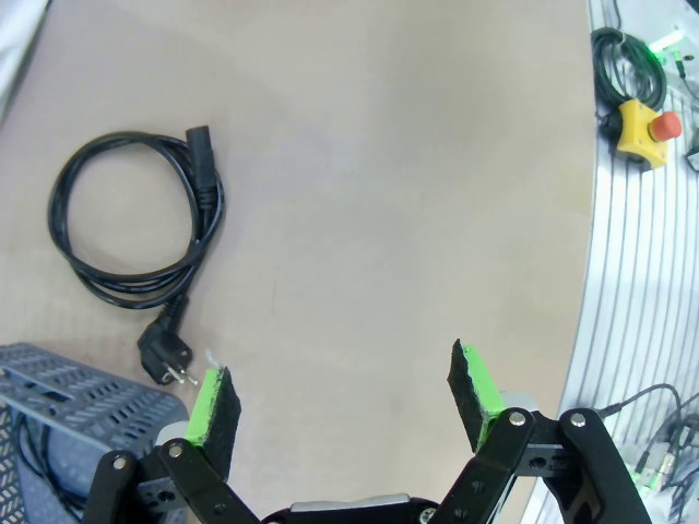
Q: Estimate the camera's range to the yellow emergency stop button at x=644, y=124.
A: It's 0.407m away.
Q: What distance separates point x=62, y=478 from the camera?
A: Point x=62, y=478 sits about 0.275m away.
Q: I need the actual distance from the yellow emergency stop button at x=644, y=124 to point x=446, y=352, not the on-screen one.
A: roughly 0.431m
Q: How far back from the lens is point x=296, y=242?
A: Roughly 0.294m.
